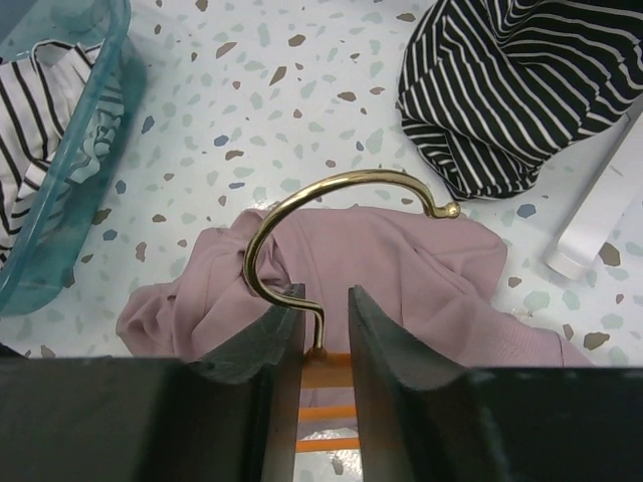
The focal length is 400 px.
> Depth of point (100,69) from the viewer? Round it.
That's 34 cm.
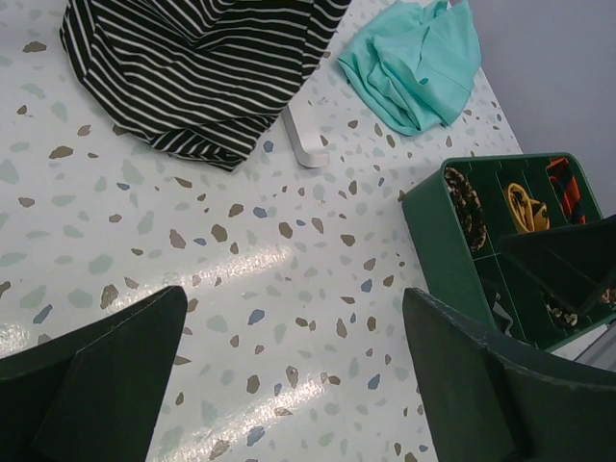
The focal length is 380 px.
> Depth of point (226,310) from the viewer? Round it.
That's 35 cm.
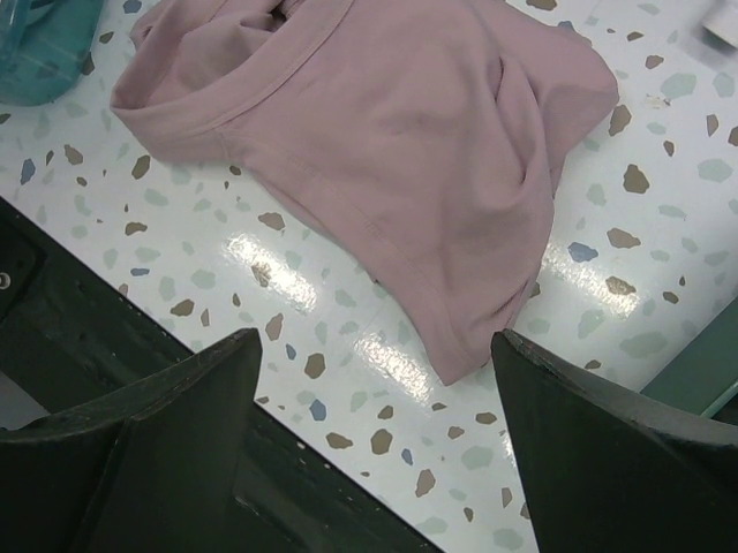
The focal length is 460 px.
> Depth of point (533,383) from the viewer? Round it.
That's 11 cm.
